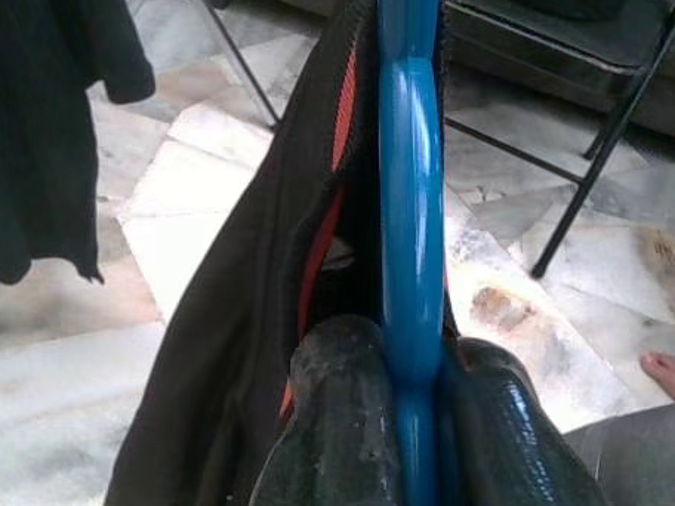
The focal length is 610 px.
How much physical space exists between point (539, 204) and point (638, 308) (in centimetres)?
29.2

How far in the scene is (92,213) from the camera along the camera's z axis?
2.535 feet

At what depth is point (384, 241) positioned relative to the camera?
8.5 centimetres

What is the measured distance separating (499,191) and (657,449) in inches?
40.86

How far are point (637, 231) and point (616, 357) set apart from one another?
1.115 ft

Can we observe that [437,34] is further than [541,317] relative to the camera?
No

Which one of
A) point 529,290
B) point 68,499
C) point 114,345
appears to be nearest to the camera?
point 68,499

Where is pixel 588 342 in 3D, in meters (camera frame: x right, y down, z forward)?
(0.447, 0.160, 1.054)

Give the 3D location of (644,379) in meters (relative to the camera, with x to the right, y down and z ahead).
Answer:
(0.534, 0.220, 1.020)

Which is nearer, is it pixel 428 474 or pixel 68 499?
pixel 428 474

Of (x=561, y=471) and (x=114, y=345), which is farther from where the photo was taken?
(x=114, y=345)

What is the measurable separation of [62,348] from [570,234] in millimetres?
966

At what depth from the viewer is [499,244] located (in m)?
1.17

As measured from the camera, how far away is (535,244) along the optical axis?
1194 millimetres

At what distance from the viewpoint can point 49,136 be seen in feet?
2.15

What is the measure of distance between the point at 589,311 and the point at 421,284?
1.12m

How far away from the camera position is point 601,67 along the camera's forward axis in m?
0.87

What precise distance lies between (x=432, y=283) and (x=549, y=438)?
2.6cm

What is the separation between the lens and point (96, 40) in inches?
23.32

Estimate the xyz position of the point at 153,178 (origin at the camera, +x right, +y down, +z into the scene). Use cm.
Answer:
(-36.0, -14.5, 119.8)

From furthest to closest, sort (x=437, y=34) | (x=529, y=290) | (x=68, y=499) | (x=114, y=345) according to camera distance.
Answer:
(x=529, y=290)
(x=114, y=345)
(x=68, y=499)
(x=437, y=34)

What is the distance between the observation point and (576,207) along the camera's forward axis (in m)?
1.10

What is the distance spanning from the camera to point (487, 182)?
4.242ft
